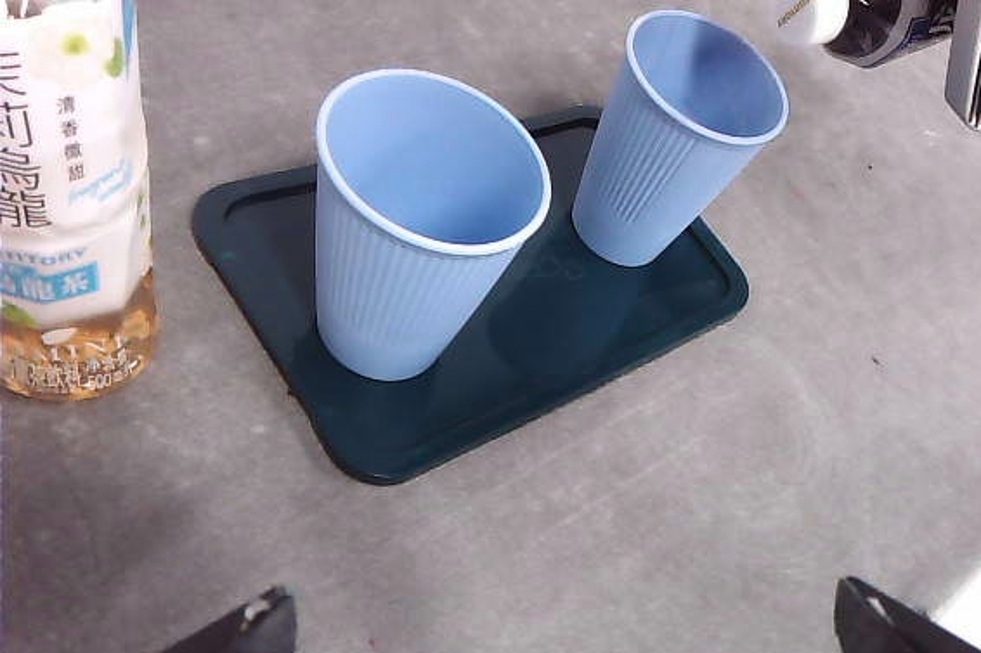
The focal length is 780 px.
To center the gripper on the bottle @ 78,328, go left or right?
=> Left
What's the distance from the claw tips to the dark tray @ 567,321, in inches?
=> Roughly 12 inches
